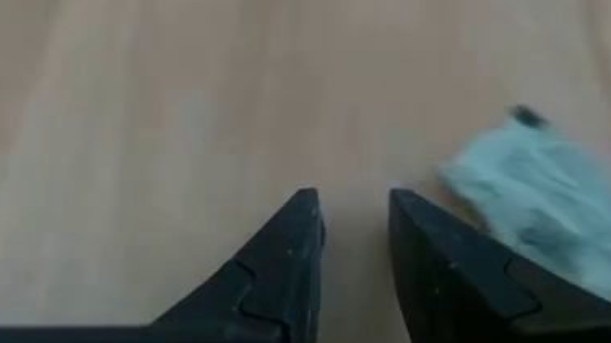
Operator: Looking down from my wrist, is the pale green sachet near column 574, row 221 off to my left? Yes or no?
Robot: No.
